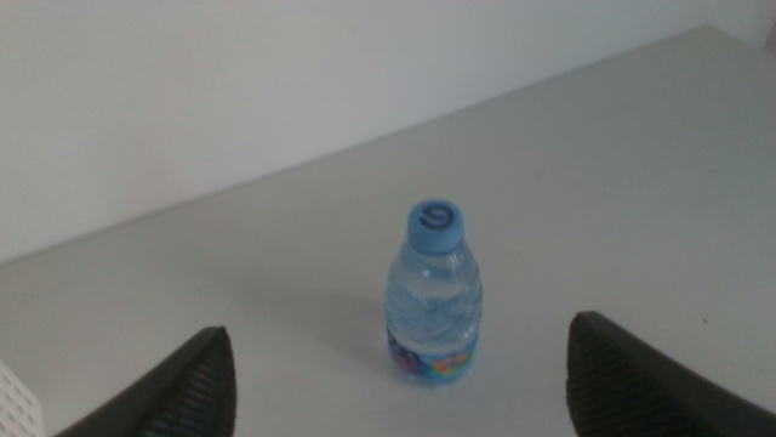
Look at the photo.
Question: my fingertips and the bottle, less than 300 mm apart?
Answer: yes

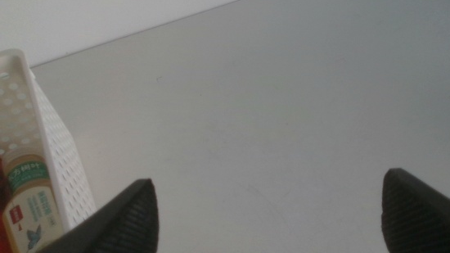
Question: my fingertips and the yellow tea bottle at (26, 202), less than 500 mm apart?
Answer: yes

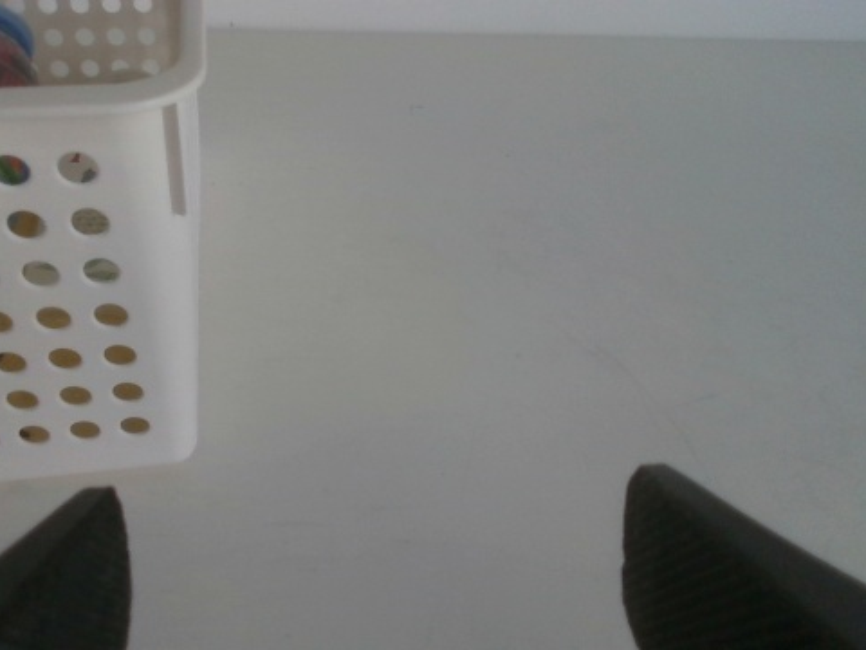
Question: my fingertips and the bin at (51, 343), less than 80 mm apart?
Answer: no

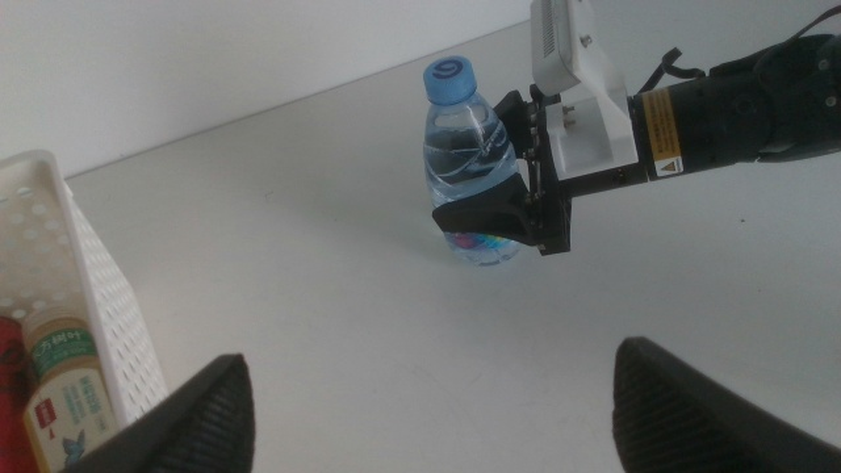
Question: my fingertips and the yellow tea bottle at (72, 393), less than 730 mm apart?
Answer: yes

